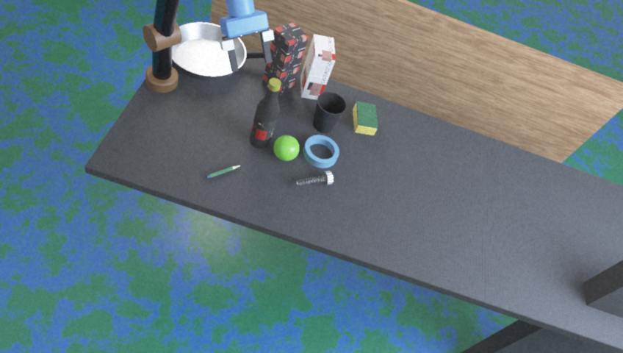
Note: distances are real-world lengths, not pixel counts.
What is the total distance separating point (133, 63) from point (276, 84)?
4.918 feet

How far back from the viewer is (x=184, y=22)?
2687 mm

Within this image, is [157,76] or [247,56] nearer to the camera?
[157,76]

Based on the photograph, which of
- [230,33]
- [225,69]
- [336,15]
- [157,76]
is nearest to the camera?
[230,33]

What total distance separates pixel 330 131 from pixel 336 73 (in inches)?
24.84

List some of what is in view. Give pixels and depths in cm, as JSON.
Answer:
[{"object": "cup", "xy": [330, 105], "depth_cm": 145.6}, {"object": "box", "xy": [285, 56], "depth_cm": 136.2}, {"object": "bottle", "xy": [266, 116], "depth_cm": 125.6}, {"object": "sponge", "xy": [365, 118], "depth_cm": 148.5}]

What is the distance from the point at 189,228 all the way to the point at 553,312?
1.347 metres

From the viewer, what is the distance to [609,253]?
1.476m

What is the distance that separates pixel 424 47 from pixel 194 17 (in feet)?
4.839

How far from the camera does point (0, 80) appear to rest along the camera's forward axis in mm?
2155

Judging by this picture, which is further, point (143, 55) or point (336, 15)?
point (143, 55)

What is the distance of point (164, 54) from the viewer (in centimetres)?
129.8

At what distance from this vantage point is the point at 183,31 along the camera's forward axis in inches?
59.64

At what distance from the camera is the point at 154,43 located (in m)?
1.246

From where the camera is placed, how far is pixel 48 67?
226.7cm

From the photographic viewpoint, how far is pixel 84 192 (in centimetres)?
195.0

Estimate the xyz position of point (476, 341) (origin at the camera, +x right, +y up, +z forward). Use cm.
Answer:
(68.9, -68.9, 201.3)

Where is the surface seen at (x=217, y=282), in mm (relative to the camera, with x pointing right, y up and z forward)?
(-365, -410, 1876)
